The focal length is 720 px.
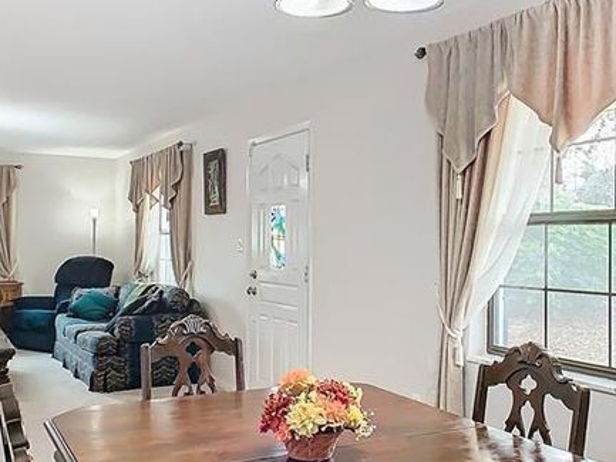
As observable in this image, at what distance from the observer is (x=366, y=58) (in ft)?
14.1

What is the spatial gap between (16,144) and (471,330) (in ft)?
21.4

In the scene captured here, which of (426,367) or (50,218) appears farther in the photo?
(50,218)

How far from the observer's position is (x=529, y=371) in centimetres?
215

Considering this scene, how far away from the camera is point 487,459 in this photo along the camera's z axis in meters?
1.77

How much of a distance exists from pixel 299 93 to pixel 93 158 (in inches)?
205

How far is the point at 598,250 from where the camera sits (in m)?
2.93

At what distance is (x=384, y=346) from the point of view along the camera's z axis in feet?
13.3

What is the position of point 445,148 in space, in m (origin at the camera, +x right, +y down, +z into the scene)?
(0.65, -0.38, 3.42)

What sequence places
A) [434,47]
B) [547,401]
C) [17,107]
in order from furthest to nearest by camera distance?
[17,107], [434,47], [547,401]

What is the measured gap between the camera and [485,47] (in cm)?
325

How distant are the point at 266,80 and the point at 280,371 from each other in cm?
210

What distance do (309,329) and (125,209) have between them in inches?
204

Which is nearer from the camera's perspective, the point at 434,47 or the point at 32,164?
the point at 434,47

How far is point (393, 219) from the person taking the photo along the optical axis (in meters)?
3.98

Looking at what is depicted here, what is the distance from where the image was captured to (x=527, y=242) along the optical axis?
10.8 feet

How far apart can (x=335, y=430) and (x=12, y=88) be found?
453 centimetres

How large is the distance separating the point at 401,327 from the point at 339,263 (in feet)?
2.57

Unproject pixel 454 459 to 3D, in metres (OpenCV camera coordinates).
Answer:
(0.36, 0.56, 1.76)

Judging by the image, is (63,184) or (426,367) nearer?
(426,367)

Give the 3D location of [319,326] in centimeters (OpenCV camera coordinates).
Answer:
(8, 64, 476)

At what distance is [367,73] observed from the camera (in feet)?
14.0

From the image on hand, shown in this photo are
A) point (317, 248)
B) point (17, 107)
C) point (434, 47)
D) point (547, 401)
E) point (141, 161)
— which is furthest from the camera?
point (141, 161)
